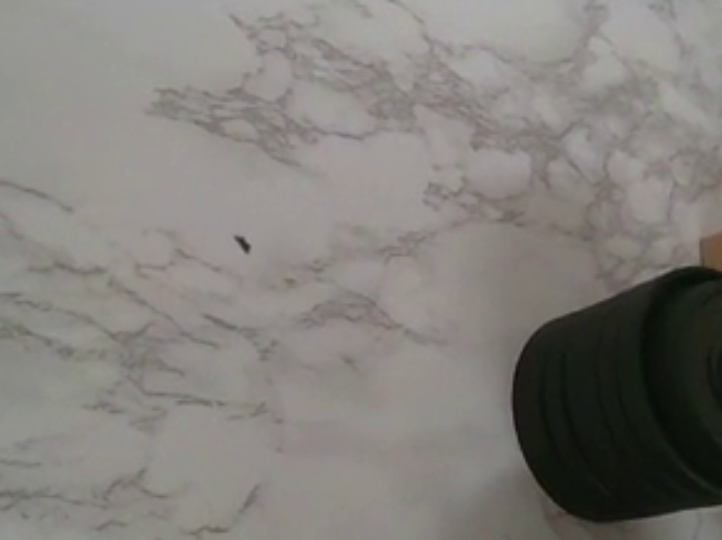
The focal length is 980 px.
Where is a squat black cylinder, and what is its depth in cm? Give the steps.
Position in the image: (668, 399)
Endpoints: (649, 282), (686, 507)
Span in pixels = √((686 - 649)² + (507 - 282)²) = 228 px
Physical span ≈ 8.3 cm
Depth = focal length × physical span / span in pixels = 980 × 8.3 / 228 = 35.7 cm
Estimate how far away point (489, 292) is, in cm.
40.5
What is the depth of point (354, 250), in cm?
37.3
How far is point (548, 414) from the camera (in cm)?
37.8
